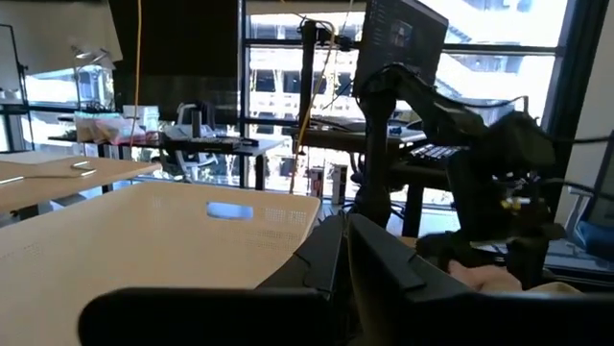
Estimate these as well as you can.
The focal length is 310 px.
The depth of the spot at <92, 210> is 0.4 m.
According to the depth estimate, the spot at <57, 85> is 3.2 m from the camera.
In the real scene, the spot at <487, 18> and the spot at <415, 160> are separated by 3.0 m, point to point.
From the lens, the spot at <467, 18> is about 3.2 m away.
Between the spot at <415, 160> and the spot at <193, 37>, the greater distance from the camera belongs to the spot at <193, 37>.
